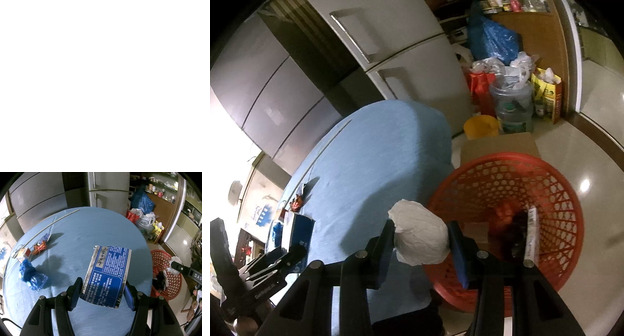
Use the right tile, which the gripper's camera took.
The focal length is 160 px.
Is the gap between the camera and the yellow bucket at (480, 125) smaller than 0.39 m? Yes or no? No
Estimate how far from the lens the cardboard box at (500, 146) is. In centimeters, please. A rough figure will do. Its depth is about 39 cm.
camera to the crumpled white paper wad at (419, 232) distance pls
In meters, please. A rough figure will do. The depth is 0.10 m.
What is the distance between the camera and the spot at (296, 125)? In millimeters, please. 650 mm from the camera.
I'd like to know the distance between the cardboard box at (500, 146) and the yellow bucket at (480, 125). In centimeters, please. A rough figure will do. I get 50 cm.
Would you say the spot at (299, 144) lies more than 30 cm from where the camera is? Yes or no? Yes
